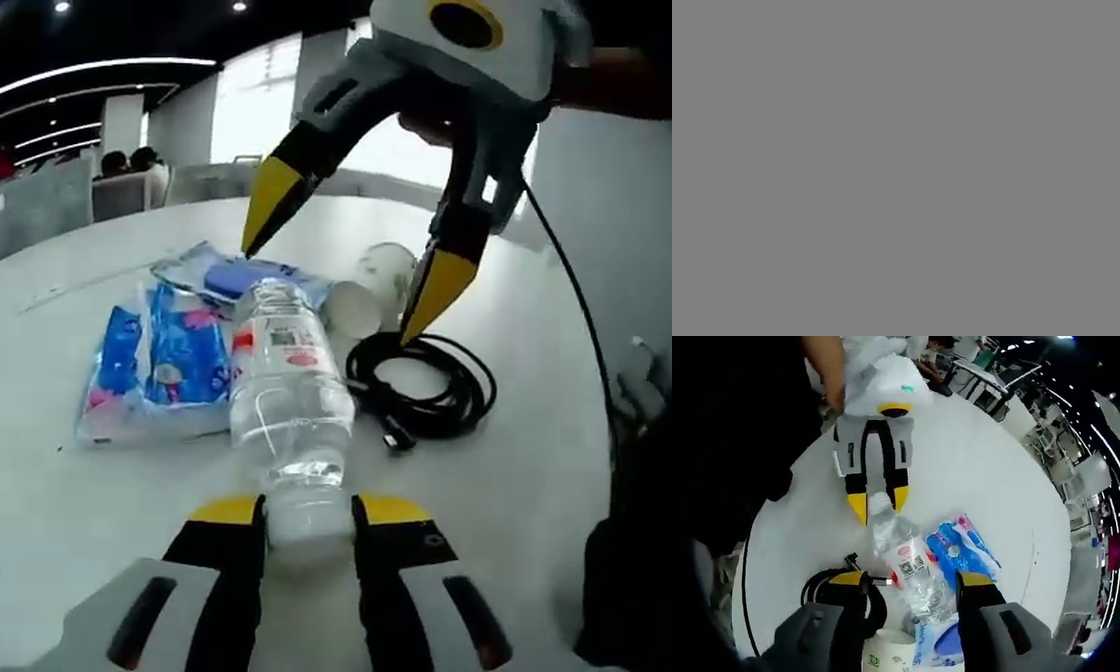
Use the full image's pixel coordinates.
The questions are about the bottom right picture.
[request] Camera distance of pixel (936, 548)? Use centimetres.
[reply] about 20.0 cm
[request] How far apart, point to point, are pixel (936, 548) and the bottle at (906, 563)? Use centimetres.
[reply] about 6.6 cm
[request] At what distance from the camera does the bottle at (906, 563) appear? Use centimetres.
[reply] about 14.8 cm
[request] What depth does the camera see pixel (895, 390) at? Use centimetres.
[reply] about 8.2 cm
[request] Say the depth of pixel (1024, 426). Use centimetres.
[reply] about 130.3 cm
